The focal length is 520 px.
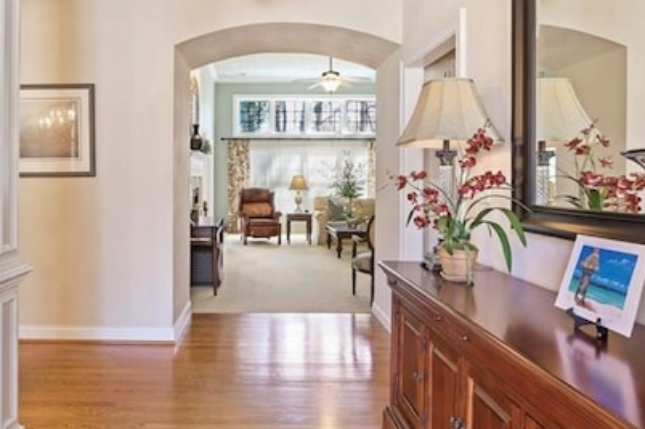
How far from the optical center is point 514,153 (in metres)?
2.22

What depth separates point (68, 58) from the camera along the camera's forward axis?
3.74 metres

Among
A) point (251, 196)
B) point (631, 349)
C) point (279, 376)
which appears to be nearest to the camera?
point (631, 349)

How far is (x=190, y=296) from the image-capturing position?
4998 mm

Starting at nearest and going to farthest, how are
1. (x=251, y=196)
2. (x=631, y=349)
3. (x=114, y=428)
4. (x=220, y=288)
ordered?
1. (x=631, y=349)
2. (x=114, y=428)
3. (x=220, y=288)
4. (x=251, y=196)

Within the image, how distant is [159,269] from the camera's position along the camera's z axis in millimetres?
3919

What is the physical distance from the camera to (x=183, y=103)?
172 inches

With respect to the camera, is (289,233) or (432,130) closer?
(432,130)

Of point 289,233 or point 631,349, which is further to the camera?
point 289,233

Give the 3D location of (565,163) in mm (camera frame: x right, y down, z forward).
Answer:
(829, -184, 1914)

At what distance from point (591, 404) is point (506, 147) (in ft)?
4.89

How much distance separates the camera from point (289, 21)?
3.93 meters

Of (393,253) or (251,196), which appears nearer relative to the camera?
(393,253)

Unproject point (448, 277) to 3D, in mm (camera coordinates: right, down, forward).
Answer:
(478, 239, 2121)

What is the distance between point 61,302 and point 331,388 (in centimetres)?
220

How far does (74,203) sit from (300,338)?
6.81 feet

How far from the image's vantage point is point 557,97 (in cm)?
196

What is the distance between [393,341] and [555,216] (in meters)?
0.92

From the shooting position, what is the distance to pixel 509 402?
1379 millimetres

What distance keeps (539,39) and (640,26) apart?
558mm

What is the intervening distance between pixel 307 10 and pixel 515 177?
2401mm

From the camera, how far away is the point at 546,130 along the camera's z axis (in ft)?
6.63

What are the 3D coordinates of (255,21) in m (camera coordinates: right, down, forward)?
(-0.52, -1.50, 3.88)
